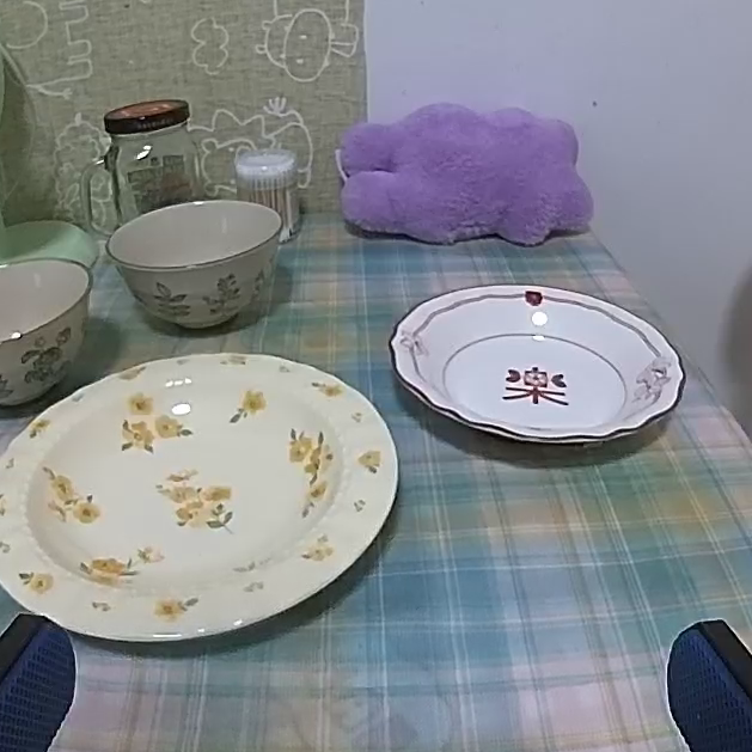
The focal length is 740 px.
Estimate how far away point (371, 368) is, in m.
0.471
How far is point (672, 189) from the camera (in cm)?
71.2
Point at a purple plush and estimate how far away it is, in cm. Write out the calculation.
Location: (448, 171)
Edges: (341, 171), (579, 177)
Span in pixels = √((579 - 341)² + (177 - 171)²) = 238 px
Physical span ≈ 21.5 cm
Distance from the camera = focal length × physical span / span in pixels = 740 × 21.5 / 238 = 66.8 cm
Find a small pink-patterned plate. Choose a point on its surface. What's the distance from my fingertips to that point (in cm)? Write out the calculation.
Where the fingertips would meet: pixel (373, 619), depth ≈ 12.9 cm
Small pink-patterned plate: pixel (549, 366), depth ≈ 45.9 cm
Ahead = object depth - fingertip depth = 45.9 - 12.9 = 33.0 cm
Right of the fingertips ≈ 11.5 cm
Down from the fingertips ≈ -6.8 cm
Distance = √(ahead² + right² + down²) = √(33.0² + 11.5² + (-6.8)²) = 35.6 cm
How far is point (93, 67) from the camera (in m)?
0.612
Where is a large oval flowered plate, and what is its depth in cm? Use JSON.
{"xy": [190, 495], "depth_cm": 36.6}
